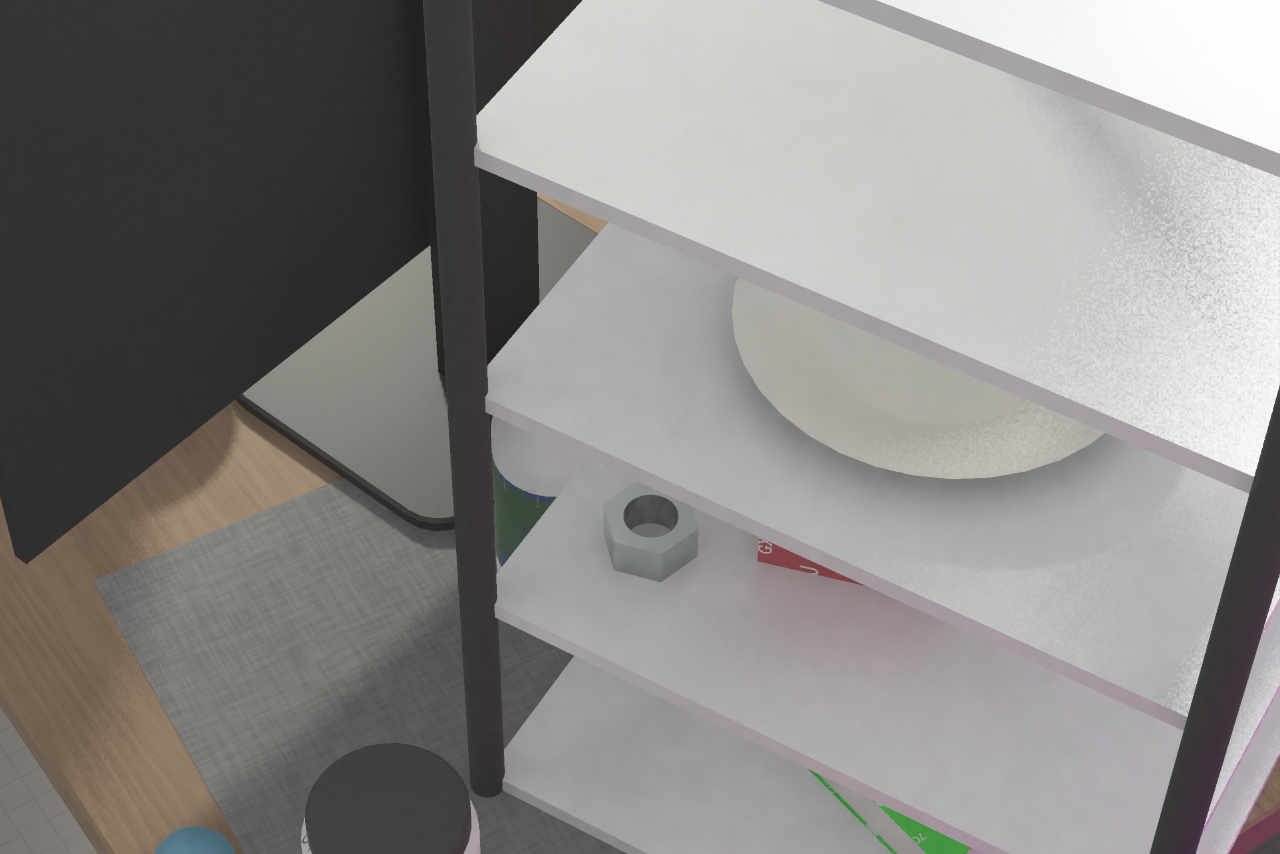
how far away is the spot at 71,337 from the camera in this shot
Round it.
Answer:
It's about 4 feet away.
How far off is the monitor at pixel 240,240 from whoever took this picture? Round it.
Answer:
The camera is 4 feet from the monitor at pixel 240,240.
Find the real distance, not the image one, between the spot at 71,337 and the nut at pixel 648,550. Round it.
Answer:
It's about 1 foot.
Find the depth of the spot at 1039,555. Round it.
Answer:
4 feet, roughly.
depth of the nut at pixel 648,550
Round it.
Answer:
It's roughly 4 feet from the lens.
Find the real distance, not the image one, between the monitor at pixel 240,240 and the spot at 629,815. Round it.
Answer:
I get 1 foot.
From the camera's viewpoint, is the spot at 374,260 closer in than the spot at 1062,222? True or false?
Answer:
False.
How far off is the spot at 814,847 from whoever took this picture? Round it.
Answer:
Looks like 4 feet.
